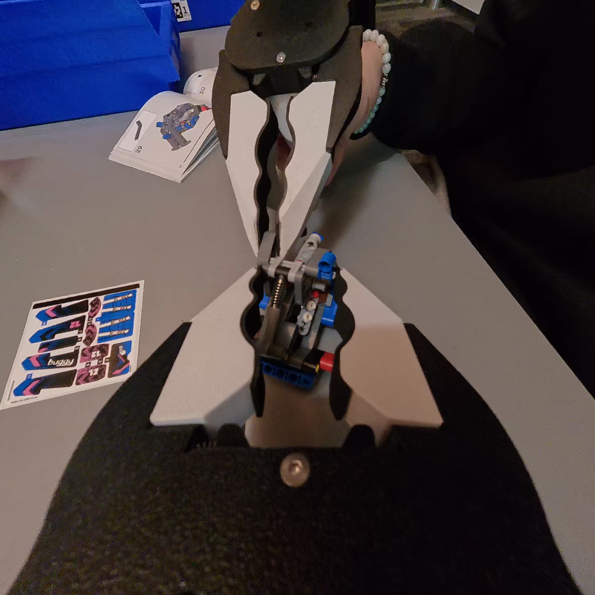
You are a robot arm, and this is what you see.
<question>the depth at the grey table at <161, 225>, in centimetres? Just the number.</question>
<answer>23.2</answer>
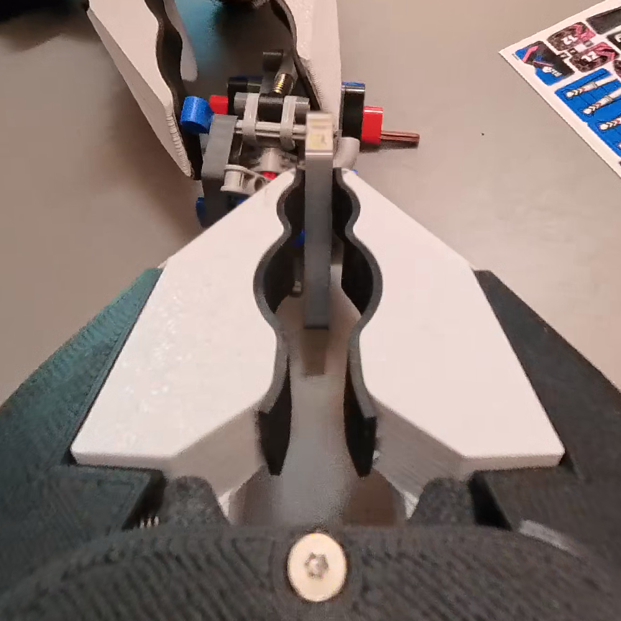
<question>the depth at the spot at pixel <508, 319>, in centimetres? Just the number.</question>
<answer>8.5</answer>
